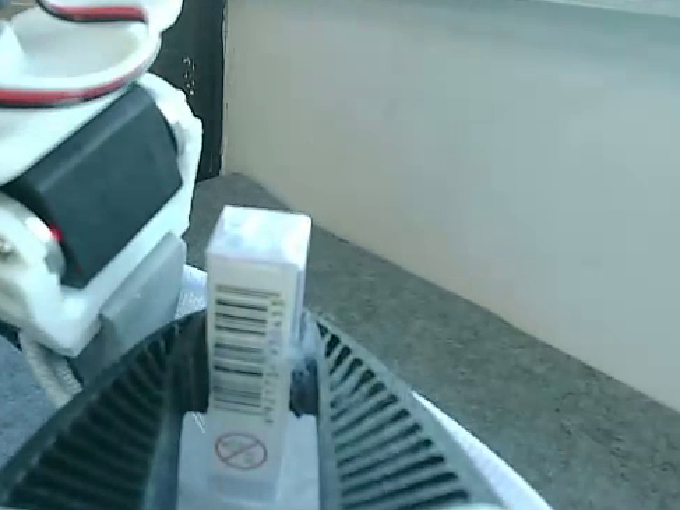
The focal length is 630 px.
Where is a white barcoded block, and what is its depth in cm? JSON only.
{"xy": [257, 255], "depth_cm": 10.4}
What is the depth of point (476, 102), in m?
0.483
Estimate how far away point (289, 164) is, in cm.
65.8
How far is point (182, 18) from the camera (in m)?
0.705
